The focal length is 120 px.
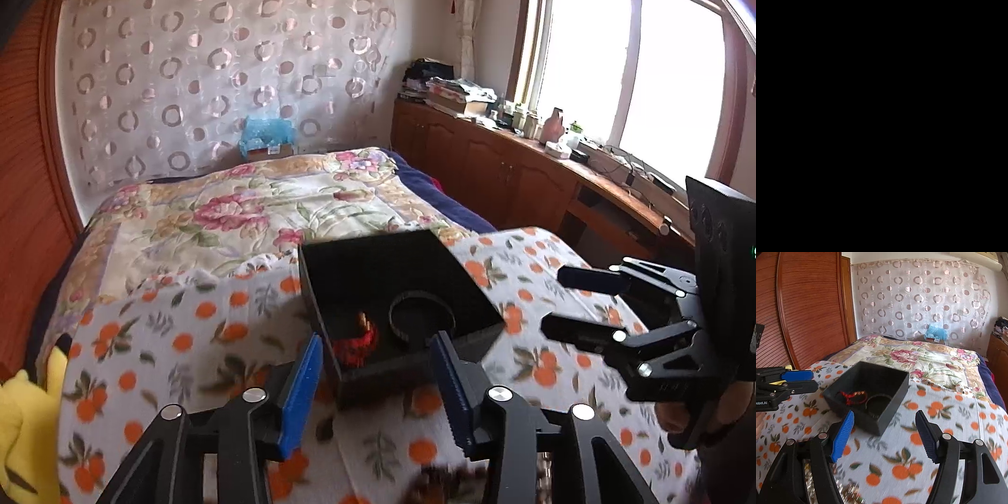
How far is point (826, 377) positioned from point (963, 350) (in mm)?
1337

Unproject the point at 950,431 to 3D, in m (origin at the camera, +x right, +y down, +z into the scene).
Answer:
(0.125, 0.096, 0.178)

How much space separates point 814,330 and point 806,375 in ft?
3.11

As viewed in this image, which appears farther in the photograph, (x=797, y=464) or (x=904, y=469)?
(x=904, y=469)

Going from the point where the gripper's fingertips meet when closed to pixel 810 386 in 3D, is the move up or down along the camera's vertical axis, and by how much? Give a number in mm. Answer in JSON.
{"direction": "up", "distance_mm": 30}

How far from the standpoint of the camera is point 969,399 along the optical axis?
0.23 metres

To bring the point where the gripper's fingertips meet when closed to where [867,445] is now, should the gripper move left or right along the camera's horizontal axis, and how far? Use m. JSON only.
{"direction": "left", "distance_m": 0.029}

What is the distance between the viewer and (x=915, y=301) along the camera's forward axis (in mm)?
1568

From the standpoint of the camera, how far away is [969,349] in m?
1.54

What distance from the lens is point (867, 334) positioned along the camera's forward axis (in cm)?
223.9

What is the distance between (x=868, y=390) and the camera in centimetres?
28.4

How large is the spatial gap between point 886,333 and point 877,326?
21.1cm

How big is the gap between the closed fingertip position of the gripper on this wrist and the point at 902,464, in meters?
0.10

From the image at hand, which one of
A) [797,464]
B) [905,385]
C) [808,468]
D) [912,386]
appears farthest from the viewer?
[912,386]

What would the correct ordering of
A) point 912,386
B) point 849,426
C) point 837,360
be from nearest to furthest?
point 849,426, point 912,386, point 837,360

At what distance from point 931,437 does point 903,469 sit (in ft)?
0.37

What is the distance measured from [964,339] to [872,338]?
1451mm

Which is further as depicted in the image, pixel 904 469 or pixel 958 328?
pixel 958 328

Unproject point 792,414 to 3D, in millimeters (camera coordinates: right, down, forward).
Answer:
(-233, 91, 232)

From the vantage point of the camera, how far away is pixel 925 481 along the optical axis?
116 millimetres

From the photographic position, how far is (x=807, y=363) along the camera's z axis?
903mm

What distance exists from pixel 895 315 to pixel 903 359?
4.030 feet

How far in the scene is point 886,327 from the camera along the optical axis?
79.58 inches

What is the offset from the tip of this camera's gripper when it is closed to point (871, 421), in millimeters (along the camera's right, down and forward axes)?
(-19, 18, 31)

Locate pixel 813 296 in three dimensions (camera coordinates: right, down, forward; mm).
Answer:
(-604, -723, 733)

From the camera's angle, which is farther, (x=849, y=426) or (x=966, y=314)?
(x=966, y=314)

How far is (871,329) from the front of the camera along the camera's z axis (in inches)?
84.61
